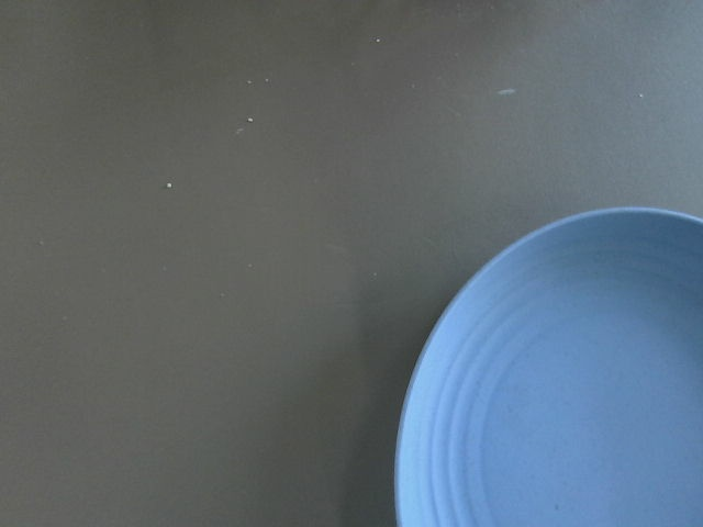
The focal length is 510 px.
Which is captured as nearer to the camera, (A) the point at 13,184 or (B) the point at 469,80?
(A) the point at 13,184

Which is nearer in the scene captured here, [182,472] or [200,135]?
[182,472]

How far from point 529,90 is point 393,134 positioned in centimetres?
7.2

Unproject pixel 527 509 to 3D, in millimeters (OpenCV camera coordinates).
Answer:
(73, 102, 213)

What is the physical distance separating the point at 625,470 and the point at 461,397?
8.0 cm

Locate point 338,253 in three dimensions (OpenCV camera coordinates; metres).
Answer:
(-0.006, -0.006, 0.227)

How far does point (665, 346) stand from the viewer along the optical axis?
0.747ft

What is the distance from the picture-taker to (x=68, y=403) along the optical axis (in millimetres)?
206

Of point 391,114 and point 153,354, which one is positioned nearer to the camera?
point 153,354

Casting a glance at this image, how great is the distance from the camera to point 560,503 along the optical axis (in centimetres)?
21.5

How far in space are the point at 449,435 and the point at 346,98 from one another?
0.156 m

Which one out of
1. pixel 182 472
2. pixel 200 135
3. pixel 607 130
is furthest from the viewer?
pixel 607 130

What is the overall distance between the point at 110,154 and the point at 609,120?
9.22 inches

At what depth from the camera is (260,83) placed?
0.234 metres

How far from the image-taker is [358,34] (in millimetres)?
243

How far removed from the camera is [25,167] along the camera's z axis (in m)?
0.217

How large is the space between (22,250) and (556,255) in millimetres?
224

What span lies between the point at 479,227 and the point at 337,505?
0.136 m

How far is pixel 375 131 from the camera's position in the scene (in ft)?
0.777

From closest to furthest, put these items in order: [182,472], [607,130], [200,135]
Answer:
[182,472] < [200,135] < [607,130]

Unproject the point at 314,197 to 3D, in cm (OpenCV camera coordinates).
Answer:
(-1.7, -3.1, 22.9)

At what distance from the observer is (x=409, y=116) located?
240 millimetres

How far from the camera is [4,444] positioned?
201 mm
